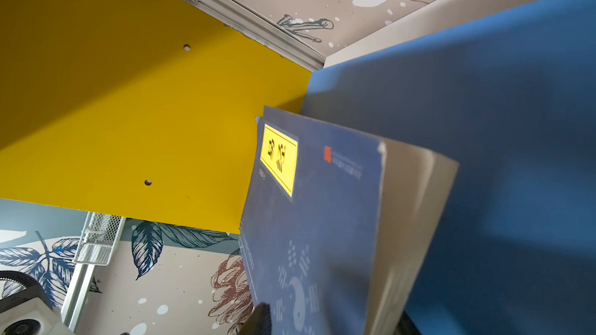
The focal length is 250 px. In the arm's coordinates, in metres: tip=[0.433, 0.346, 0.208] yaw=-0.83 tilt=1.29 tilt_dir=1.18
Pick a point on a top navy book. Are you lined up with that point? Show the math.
Top navy book: at (320, 204)
Spot straight below the gripper: (325, 314)
Error right in the image: about 0.000 m
Error up in the image: about 0.042 m
Image right, in the arm's axes = (cos(yaw), sin(yaw)) = (cos(-0.83), sin(-0.83)) = (0.675, -0.738)
Image up, in the arm's axes = (-sin(yaw), cos(yaw)) = (0.738, 0.675)
Move = error right * image right + error up * image up = 0.000 * (0.675, -0.738) + 0.042 * (0.738, 0.675) = (0.031, 0.028) m
Target = tip + move = (0.433, 0.346) + (0.031, 0.028) = (0.464, 0.374) m
Distance to move = sqrt(0.031^2 + 0.028^2) = 0.042 m
Lined up (within 0.02 m)? 0.042 >= 0.02, so no
